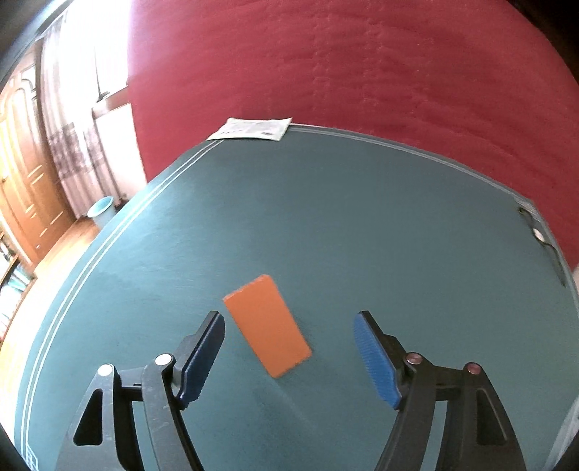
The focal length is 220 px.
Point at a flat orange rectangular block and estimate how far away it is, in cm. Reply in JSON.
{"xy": [267, 323], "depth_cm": 11.5}
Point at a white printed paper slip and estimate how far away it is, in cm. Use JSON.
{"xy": [253, 129], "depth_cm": 36.9}
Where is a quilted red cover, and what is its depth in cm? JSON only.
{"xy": [344, 73], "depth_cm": 31.8}
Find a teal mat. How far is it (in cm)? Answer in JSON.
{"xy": [362, 217], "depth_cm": 21.5}
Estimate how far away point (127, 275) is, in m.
0.169
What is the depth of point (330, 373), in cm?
12.2
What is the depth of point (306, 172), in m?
0.272
